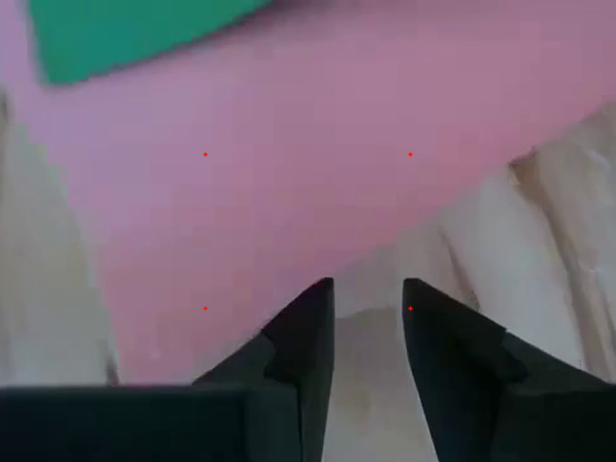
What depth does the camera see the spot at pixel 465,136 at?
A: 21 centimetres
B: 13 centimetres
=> B: 13 centimetres
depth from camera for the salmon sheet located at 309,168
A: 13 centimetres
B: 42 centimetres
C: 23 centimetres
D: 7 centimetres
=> A: 13 centimetres
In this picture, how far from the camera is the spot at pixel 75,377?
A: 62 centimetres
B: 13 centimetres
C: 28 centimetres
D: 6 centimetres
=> B: 13 centimetres
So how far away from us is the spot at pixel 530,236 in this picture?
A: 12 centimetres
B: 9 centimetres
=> A: 12 centimetres
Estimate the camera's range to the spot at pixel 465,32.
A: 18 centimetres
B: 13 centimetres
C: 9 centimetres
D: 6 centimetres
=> B: 13 centimetres
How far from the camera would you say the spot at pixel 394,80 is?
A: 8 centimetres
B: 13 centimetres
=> B: 13 centimetres
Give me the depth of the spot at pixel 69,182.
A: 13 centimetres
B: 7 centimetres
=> A: 13 centimetres
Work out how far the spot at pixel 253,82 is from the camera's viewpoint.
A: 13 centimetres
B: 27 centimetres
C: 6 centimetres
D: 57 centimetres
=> A: 13 centimetres
